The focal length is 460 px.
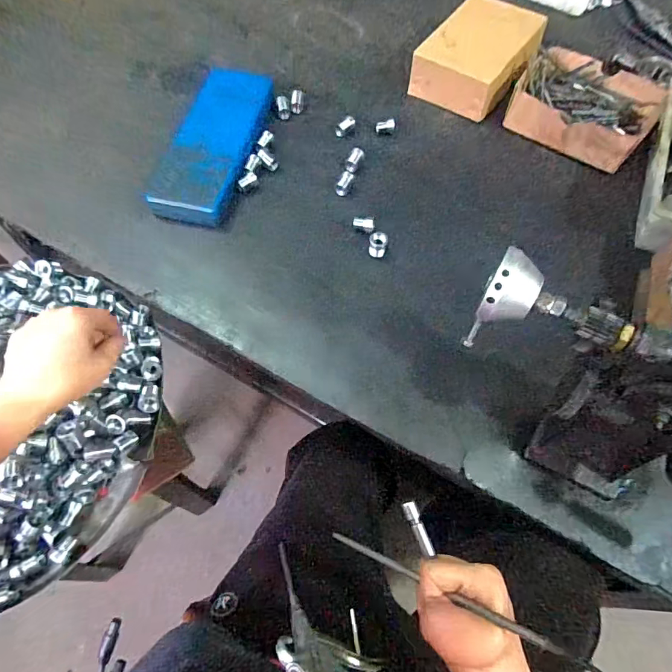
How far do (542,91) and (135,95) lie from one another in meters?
0.550

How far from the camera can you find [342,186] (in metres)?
0.566

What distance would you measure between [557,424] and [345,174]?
14.68 inches

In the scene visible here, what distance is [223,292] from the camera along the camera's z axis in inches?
20.04

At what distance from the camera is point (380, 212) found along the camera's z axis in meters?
0.559

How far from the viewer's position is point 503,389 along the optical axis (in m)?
0.437

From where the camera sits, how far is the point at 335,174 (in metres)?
0.586

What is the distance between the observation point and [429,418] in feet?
1.452

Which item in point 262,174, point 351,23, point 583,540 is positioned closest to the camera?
point 583,540

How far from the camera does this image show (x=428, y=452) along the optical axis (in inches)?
16.97

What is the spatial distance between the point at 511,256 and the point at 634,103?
48.9cm

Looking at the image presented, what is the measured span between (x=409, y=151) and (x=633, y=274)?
1.009ft

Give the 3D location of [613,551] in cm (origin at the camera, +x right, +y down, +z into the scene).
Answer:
(24.1, 18.9, 39.9)

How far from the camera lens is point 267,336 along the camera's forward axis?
48.6 cm

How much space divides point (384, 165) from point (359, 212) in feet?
0.269

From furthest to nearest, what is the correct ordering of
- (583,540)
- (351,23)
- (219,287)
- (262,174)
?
(351,23) → (262,174) → (219,287) → (583,540)

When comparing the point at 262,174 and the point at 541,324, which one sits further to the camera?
the point at 262,174

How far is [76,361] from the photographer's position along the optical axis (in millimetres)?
356

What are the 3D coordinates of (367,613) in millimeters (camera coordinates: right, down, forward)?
(31, 283, 456)

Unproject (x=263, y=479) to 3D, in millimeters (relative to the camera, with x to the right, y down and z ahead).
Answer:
(-159, 313, 977)

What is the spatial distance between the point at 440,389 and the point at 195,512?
2.274 ft

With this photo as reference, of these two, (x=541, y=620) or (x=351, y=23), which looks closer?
(x=541, y=620)

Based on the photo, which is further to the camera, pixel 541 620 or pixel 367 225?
pixel 367 225
